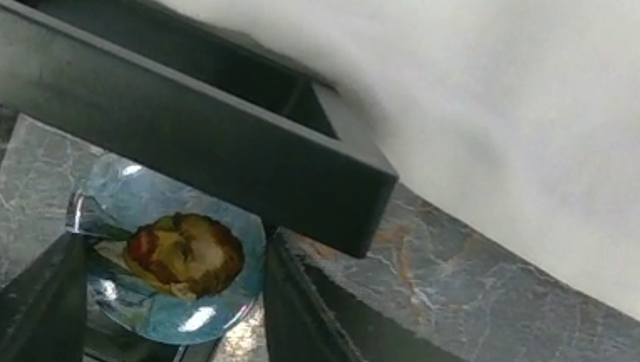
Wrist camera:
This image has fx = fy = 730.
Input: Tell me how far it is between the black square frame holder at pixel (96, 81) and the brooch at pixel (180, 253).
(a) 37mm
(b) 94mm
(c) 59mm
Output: c
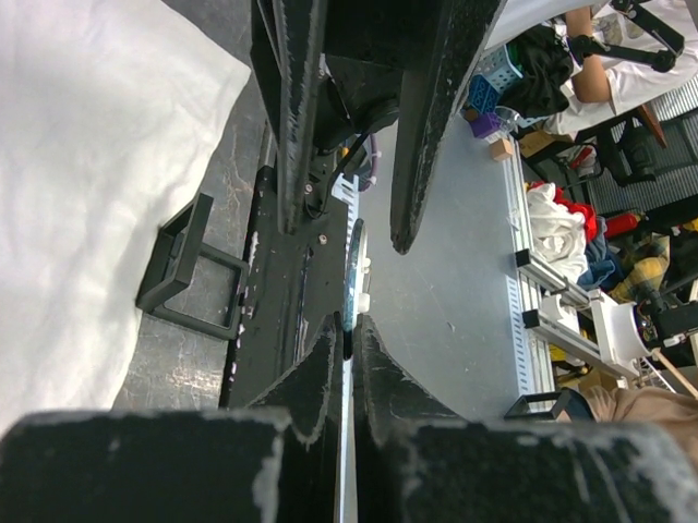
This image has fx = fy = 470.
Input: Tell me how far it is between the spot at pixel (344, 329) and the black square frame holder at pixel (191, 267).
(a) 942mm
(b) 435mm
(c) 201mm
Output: c
